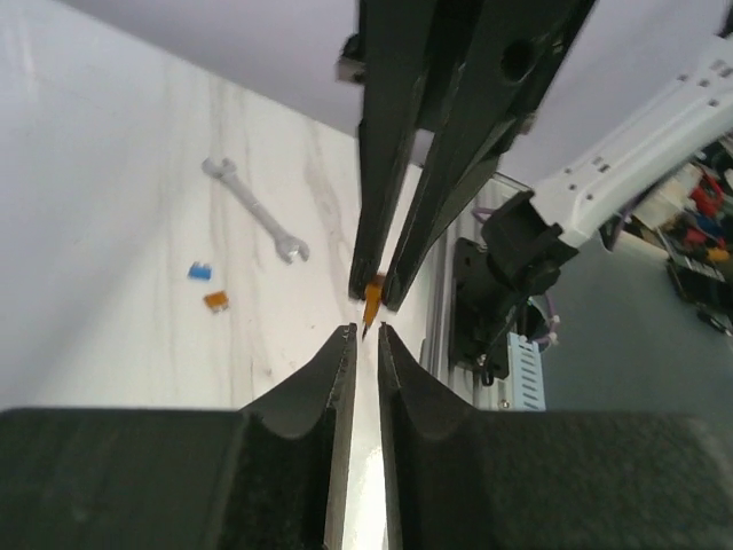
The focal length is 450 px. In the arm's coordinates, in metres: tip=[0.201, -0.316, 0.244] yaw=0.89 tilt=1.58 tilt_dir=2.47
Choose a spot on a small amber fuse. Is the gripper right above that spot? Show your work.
Small amber fuse: at (372, 292)
Where the gripper would land: (229, 502)
Gap right in the picture ≈ 0.004 m
Gap up in the picture ≈ 0.010 m
Picture right, in the arm's axes = (cos(yaw), sin(yaw)) = (cos(0.89), sin(0.89)) = (0.629, 0.777)
Picture up, in the arm's axes = (-sin(yaw), cos(yaw)) = (-0.777, 0.629)
Move = gap right × picture right + gap up × picture up = 0.004 × (0.629, 0.777) + 0.010 × (-0.777, 0.629) = (-0.005, 0.009) m
Target = tip + move = (0.201, -0.316) + (-0.005, 0.009) = (0.196, -0.307) m
Length of the move = √((-0.005)² + 0.009²) = 0.010 m
Lined up (within 0.02 m)? 0.010 < 0.02, so yes
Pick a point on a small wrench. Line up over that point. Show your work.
Small wrench: at (289, 245)
Where the gripper would land: (229, 502)
Gap right in the picture ≈ 0.012 m
Gap up in the picture ≈ 0.254 m
Picture right, in the arm's axes = (cos(yaw), sin(yaw)) = (cos(0.89), sin(0.89)) = (0.629, 0.777)
Picture up, in the arm's axes = (-sin(yaw), cos(yaw)) = (-0.777, 0.629)
Move = gap right × picture right + gap up × picture up = 0.012 × (0.629, 0.777) + 0.254 × (-0.777, 0.629) = (-0.190, 0.169) m
Target = tip + move = (0.201, -0.316) + (-0.190, 0.169) = (0.011, -0.147) m
Length of the move = √((-0.190)² + 0.169²) = 0.254 m
Lined up already (within 0.02 m)? 0.254 ≥ 0.02, so no
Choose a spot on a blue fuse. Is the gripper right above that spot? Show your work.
Blue fuse: at (199, 272)
Where the gripper would land: (229, 502)
Gap right in the picture ≈ -0.067 m
Gap up in the picture ≈ 0.194 m
Picture right, in the arm's axes = (cos(yaw), sin(yaw)) = (cos(0.89), sin(0.89)) = (0.629, 0.777)
Picture up, in the arm's axes = (-sin(yaw), cos(yaw)) = (-0.777, 0.629)
Move = gap right × picture right + gap up × picture up = -0.067 × (0.629, 0.777) + 0.194 × (-0.777, 0.629) = (-0.193, 0.070) m
Target = tip + move = (0.201, -0.316) + (-0.193, 0.070) = (0.008, -0.246) m
Length of the move = √((-0.193)² + 0.070²) = 0.205 m
Lined up (within 0.02 m)? 0.205 ≥ 0.02, so no
